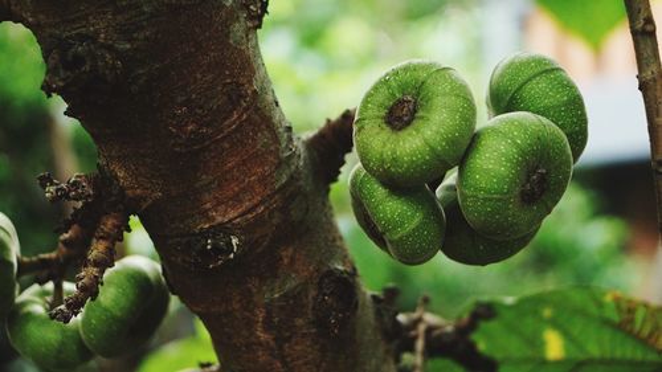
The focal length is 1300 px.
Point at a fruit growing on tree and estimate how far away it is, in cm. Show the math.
Position in the image: (415, 123)
Edge pixels: (375, 176), (454, 70)
Apparent span = √((454 − 375)² + (176 − 70)²) = 132 px
Actual span ≈ 4.2 cm
Depth = focal length × actual span ÷ apparent span = 1300 × 4.2 ÷ 132 = 41.4 cm
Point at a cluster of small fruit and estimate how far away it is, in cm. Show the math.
Position in the image: (482, 159)
Edge pixels: (352, 207), (583, 106)
Apparent span = √((583 − 352)² + (207 − 106)²) = 252 px
Actual span ≈ 8.0 cm
Depth = focal length × actual span ÷ apparent span = 1300 × 8.0 ÷ 252 = 41.3 cm
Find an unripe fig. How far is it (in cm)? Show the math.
Position in the image: (513, 175)
Edge pixels: (481, 233), (544, 118)
Apparent span = √((544 − 481)² + (233 − 118)²) = 131 px
Actual span ≈ 4.1 cm
Depth = focal length × actual span ÷ apparent span = 1300 × 4.1 ÷ 131 = 40.7 cm
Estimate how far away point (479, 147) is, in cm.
40.8
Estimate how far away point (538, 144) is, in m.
0.403
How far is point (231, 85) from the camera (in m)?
0.391
